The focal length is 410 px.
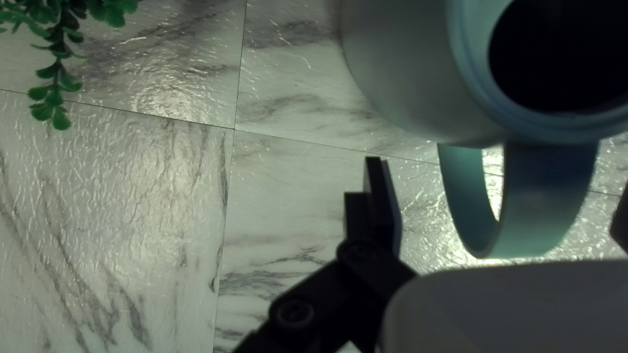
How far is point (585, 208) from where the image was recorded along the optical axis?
0.930 feet

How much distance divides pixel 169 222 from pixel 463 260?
22.1 cm

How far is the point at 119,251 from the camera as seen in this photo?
12.57 inches

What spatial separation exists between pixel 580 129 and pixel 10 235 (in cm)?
37.6

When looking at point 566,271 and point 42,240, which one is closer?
point 566,271

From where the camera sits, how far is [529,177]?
0.14 m

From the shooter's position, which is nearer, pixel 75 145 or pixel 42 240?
pixel 75 145

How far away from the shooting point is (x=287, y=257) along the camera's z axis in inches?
12.24

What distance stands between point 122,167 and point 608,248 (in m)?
0.36

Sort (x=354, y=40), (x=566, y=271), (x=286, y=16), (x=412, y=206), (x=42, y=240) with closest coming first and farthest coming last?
1. (x=566, y=271)
2. (x=354, y=40)
3. (x=286, y=16)
4. (x=412, y=206)
5. (x=42, y=240)

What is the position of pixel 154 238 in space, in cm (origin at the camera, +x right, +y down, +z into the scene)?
(-12.1, 4.7, 31.4)

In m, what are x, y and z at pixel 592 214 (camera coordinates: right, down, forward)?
(0.198, 0.027, 0.285)

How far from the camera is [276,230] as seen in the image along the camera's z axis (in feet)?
1.00

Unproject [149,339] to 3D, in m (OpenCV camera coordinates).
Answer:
(-0.135, 0.135, 0.342)

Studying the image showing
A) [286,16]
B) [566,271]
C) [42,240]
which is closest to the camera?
[566,271]

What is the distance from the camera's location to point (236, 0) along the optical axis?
0.857ft

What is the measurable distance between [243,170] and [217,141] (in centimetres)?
2.7

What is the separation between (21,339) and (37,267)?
0.245ft

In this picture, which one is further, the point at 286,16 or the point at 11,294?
the point at 11,294

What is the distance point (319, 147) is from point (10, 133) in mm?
218

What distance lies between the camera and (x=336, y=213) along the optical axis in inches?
11.72

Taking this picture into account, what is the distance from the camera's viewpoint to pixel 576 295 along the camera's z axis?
0.07 m

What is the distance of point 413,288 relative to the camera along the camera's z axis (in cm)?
7.4
